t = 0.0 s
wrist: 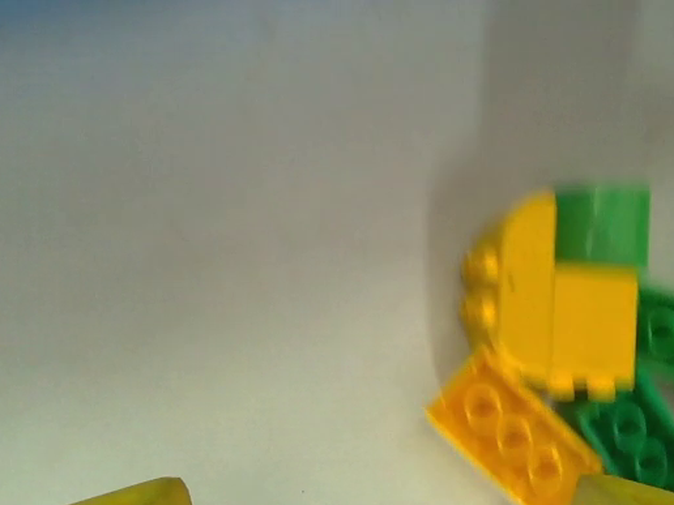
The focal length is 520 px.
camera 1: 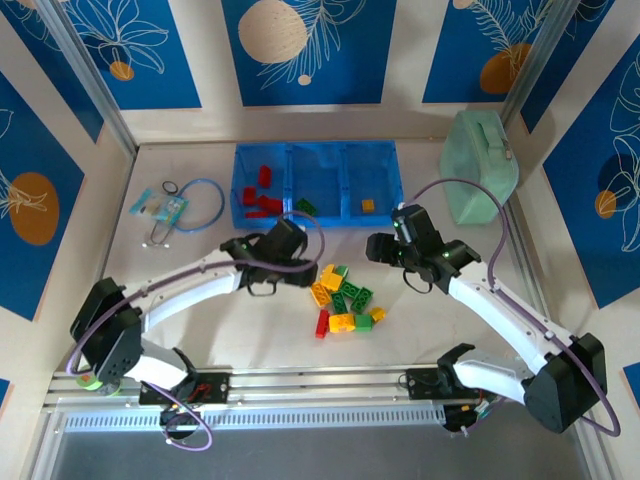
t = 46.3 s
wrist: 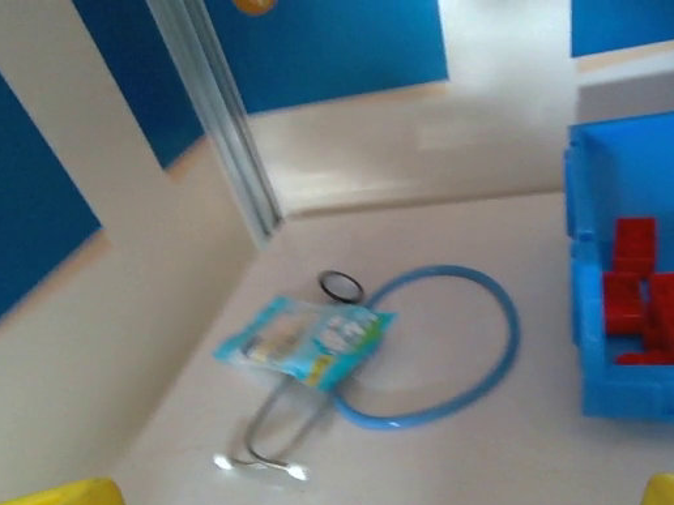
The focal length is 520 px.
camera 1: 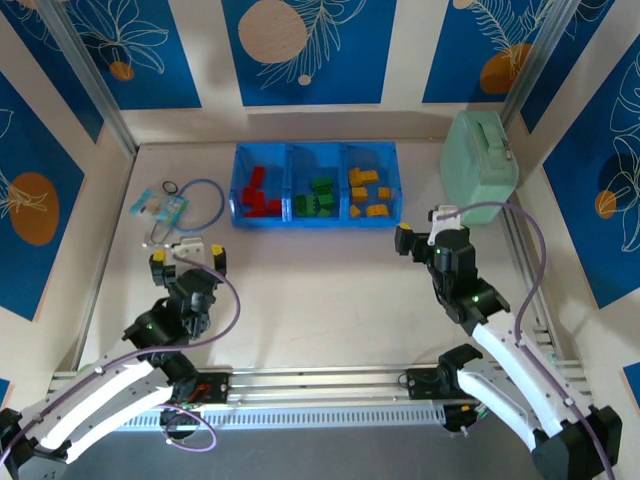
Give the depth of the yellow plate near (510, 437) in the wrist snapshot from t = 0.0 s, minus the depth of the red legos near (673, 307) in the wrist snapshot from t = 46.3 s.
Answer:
-5.9 in
